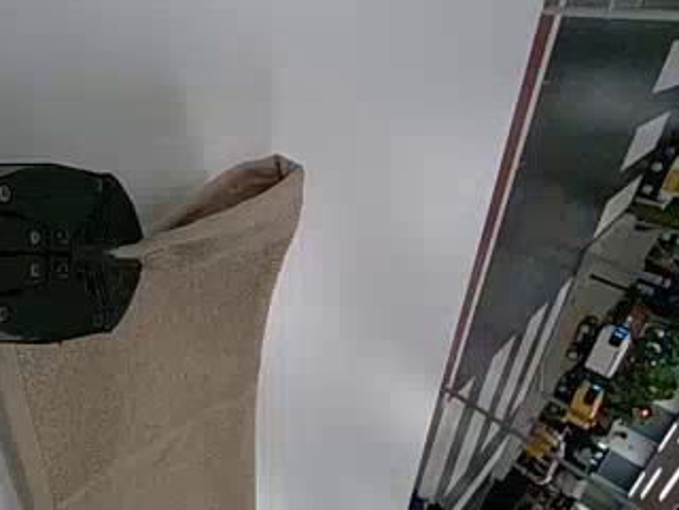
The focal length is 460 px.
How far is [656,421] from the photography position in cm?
723.2

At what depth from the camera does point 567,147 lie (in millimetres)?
3673

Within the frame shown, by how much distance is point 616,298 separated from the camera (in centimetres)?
733.6

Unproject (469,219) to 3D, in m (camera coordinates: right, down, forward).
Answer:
(0.158, -0.043, 0.580)

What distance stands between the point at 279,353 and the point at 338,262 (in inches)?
3.65

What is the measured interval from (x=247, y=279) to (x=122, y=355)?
87 millimetres

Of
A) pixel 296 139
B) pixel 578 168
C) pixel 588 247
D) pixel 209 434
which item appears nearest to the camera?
pixel 296 139

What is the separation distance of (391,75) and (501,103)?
216mm

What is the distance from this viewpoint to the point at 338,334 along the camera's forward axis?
44.9 cm

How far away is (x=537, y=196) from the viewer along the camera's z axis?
3.562 m

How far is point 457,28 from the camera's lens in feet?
1.300

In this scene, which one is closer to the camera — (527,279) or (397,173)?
(397,173)

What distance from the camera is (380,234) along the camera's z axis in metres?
0.434

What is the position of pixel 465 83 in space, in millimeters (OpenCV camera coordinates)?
(117, -161, 442)

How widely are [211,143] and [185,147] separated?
17 mm

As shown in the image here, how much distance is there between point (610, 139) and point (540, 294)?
5.260 feet

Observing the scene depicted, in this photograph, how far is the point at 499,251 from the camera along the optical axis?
339.5cm

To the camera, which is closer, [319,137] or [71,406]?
[71,406]

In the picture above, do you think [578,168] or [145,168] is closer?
[145,168]

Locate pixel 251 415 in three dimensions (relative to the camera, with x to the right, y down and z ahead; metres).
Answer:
(-0.073, 0.132, 0.374)

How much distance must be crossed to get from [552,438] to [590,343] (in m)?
1.579

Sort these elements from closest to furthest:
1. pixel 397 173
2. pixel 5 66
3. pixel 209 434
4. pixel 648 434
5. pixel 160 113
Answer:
pixel 5 66 < pixel 160 113 < pixel 209 434 < pixel 397 173 < pixel 648 434

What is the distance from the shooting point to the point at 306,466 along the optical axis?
0.511m
